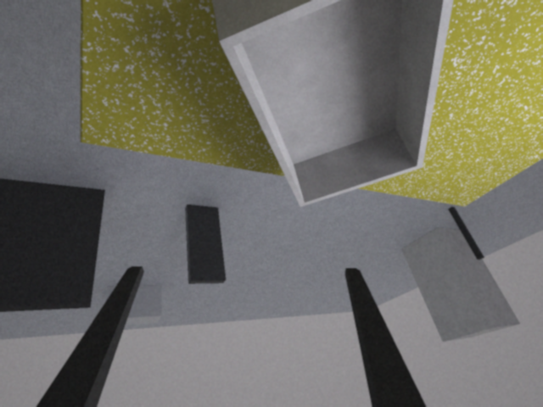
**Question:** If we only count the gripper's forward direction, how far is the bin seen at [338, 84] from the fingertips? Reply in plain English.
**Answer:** Estimated 245 mm.

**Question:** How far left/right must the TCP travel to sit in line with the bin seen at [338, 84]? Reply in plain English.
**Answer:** It's 83 mm right.

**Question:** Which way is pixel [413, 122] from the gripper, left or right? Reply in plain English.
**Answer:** Pixel [413, 122]? right.

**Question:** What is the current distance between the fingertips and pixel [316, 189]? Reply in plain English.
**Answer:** 272 mm away.

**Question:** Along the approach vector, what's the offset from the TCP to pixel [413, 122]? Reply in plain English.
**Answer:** Approximately 224 mm.

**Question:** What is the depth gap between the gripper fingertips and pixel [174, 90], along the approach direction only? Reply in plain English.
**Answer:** Still 215 mm.

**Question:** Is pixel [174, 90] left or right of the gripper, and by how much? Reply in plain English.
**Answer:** 82 mm left or so.

